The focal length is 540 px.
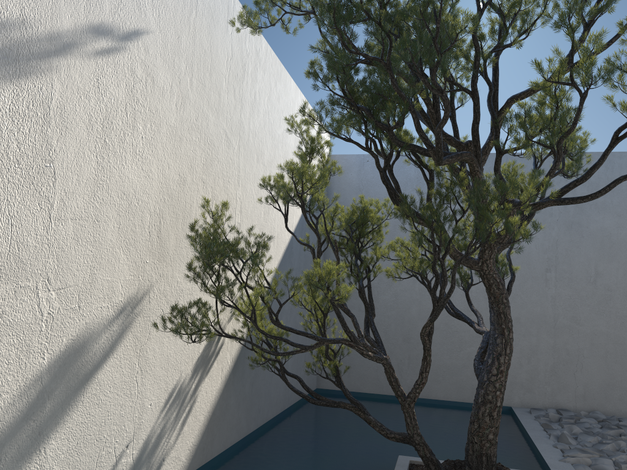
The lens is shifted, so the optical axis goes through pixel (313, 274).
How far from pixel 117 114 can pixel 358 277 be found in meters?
1.88

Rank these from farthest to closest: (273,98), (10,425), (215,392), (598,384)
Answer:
(598,384) → (273,98) → (215,392) → (10,425)

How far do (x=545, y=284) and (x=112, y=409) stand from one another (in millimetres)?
4797

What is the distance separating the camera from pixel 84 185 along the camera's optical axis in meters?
2.15

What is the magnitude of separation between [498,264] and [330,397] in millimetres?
3178

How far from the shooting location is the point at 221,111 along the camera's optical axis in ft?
11.1

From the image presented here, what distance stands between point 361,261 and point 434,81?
174 cm

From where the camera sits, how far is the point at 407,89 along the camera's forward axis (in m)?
2.54

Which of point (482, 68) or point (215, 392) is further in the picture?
point (215, 392)

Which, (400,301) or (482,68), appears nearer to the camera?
(482,68)

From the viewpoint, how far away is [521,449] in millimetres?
4283

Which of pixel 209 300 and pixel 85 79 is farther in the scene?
pixel 209 300

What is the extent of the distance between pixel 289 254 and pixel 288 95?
1.41 metres

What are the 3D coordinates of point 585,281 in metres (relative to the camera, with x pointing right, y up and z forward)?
(2.86, -0.08, 5.69)

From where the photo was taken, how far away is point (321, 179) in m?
2.61

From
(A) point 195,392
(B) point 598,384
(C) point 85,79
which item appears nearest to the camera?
(C) point 85,79

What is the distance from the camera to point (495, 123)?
2.65 metres

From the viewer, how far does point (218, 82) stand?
3331 millimetres

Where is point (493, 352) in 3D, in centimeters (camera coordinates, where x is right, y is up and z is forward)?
(102, -45, 308)

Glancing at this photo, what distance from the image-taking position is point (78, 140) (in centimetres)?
210

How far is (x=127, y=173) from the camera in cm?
243

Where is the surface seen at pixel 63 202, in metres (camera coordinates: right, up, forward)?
(-0.94, 0.27, 2.04)

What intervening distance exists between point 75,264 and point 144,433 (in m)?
0.99
